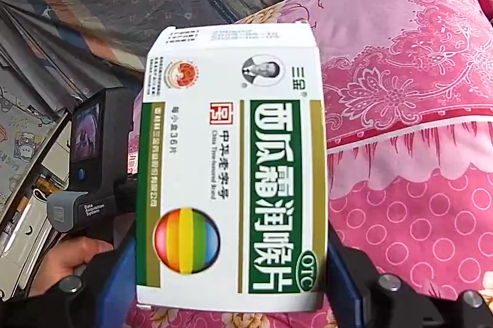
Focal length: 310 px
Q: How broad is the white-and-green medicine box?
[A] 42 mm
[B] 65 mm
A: B
